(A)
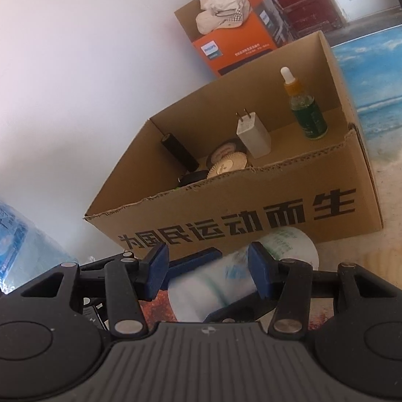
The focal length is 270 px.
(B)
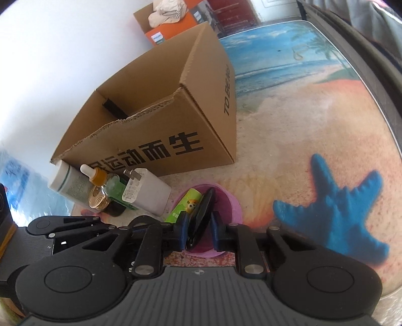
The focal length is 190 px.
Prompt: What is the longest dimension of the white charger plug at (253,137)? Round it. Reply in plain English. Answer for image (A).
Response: It measures roughly 7 cm.

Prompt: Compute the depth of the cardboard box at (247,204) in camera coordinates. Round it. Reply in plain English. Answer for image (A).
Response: It's 20 cm away.

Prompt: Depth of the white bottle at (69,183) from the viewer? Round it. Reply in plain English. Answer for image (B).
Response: About 24 cm from the camera.

